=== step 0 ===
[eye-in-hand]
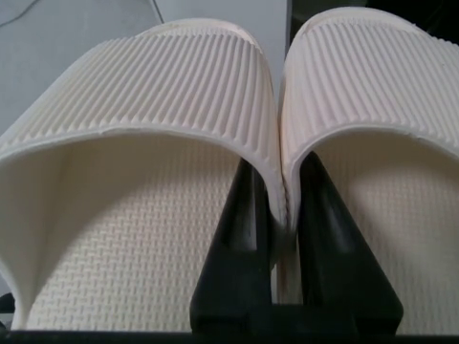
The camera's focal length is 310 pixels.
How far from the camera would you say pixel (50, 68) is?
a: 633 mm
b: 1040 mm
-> b: 1040 mm
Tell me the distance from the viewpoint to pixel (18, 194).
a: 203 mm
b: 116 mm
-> b: 116 mm
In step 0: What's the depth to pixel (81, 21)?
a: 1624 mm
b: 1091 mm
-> b: 1091 mm
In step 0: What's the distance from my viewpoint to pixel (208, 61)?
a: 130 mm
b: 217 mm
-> a: 130 mm
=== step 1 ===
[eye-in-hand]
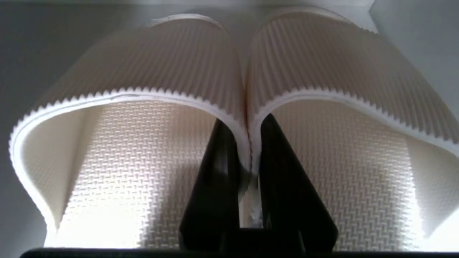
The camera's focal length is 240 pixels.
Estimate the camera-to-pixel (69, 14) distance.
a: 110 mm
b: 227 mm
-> b: 227 mm
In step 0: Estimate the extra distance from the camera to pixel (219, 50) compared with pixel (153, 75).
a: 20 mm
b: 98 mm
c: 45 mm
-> a: 20 mm
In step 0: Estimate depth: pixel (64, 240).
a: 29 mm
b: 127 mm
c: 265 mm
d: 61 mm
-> b: 127 mm
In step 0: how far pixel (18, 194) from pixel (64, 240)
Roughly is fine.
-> 24 mm
